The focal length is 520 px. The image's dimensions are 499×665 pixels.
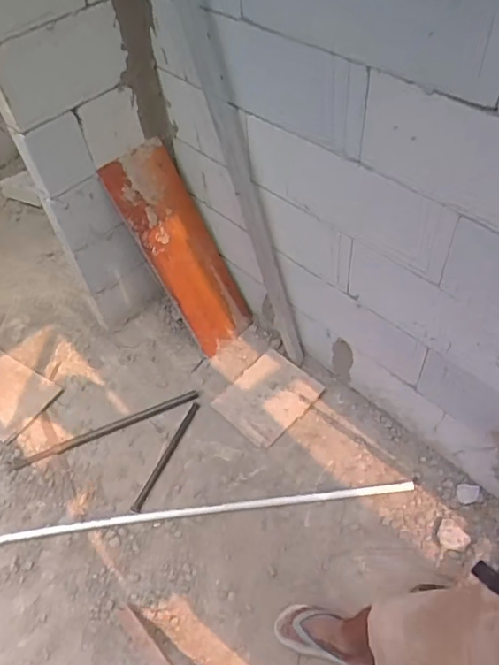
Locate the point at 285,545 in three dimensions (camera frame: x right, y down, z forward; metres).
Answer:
(0.094, 0.560, 1.368)

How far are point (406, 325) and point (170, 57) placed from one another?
88.6 cm

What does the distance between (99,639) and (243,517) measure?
0.454 metres

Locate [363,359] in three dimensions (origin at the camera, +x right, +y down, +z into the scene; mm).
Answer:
(328, 78, 1501)

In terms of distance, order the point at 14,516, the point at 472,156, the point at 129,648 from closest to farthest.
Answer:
the point at 472,156
the point at 129,648
the point at 14,516

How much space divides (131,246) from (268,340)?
0.547 meters

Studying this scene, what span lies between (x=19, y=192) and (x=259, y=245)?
130.6cm

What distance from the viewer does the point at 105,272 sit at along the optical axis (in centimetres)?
166.8

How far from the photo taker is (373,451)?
1521 mm

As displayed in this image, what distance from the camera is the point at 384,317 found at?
4.267 feet

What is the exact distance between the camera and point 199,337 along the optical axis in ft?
5.629

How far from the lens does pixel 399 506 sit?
1420 millimetres

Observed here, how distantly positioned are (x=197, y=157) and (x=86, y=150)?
301mm

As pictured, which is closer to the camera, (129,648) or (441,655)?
(441,655)

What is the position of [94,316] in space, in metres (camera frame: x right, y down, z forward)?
(-0.564, -0.059, 1.890)

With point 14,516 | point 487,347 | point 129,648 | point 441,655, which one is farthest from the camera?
point 14,516

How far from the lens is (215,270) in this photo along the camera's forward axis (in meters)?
1.677

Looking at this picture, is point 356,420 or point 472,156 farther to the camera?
point 356,420

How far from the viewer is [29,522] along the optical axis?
1.470 m

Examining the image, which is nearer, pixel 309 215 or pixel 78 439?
pixel 309 215

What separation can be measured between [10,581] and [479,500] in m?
1.264

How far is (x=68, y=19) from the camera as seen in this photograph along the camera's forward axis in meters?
1.123

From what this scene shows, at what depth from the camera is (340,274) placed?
1.327 metres
